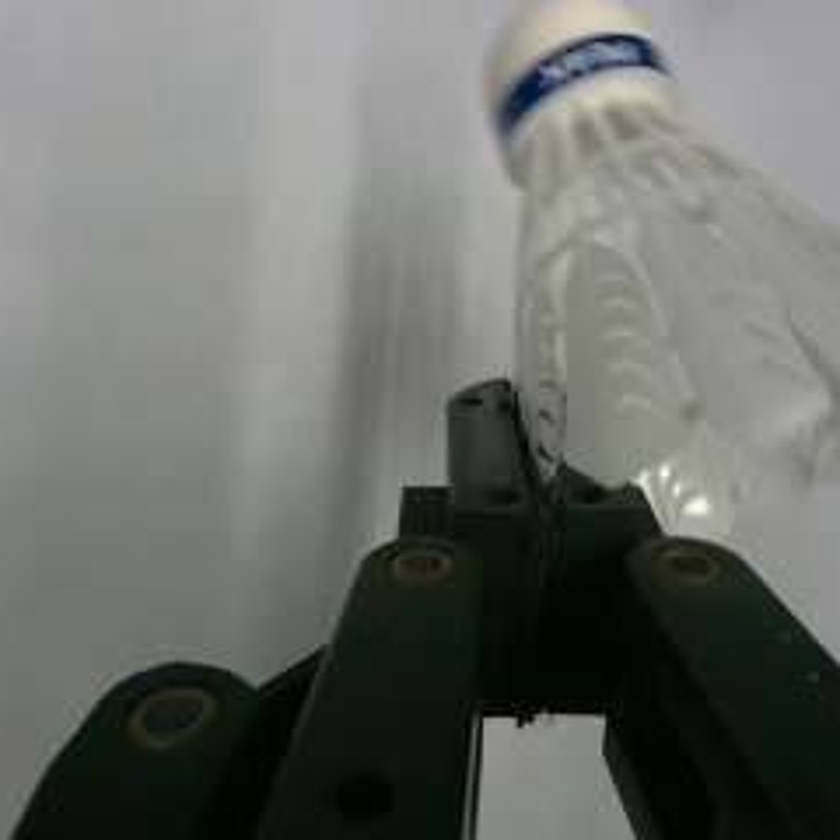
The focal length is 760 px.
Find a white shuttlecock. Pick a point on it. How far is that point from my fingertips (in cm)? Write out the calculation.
Where the fingertips would meet: pixel (505, 471), depth ≈ 11.4 cm
White shuttlecock: pixel (747, 358), depth ≈ 8.2 cm
Forward = object depth − fingertip depth = 8.2 − 11.4 = -3.2 cm
Right of the fingertips ≈ 2.3 cm
Down from the fingertips ≈ -1.4 cm
Distance = √(forward² + right² + down²) = √((-3.2)² + 2.3² + (-1.4)²) = 4.2 cm
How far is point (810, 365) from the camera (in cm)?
8.1
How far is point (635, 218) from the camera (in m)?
0.09
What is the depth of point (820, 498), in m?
0.19
